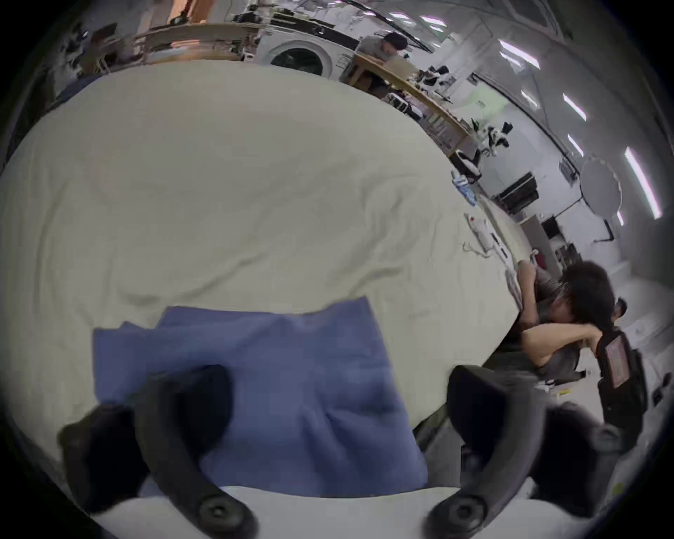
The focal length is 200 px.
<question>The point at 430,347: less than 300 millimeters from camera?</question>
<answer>yes</answer>
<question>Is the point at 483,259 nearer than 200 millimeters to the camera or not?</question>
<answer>no</answer>
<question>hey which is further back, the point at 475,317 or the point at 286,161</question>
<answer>the point at 475,317</answer>
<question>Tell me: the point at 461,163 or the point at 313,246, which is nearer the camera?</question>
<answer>the point at 313,246</answer>
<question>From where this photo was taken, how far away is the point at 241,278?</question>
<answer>around 162 millimeters</answer>
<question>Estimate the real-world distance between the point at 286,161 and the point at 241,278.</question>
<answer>around 184 millimeters</answer>
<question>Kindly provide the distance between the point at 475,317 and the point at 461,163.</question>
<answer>around 3945 millimeters</answer>
